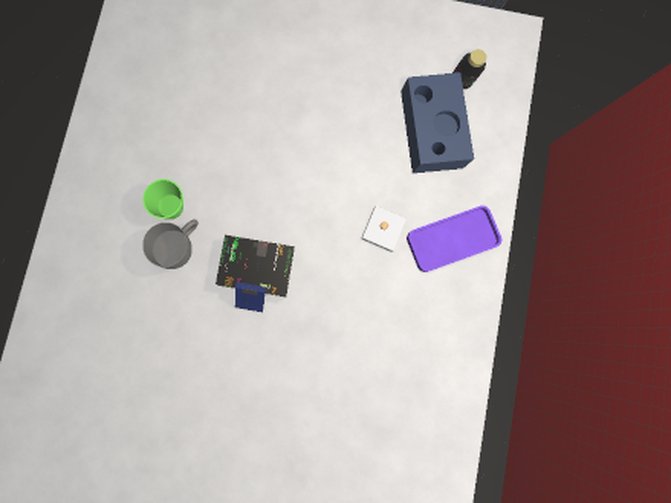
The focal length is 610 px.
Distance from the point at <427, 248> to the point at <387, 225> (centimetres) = 9.2
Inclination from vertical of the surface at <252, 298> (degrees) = 26
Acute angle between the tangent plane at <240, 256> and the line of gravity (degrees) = 90
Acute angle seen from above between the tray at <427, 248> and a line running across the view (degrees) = 20
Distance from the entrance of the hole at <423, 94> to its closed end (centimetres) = 4.7
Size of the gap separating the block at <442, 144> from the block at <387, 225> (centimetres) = 9.2
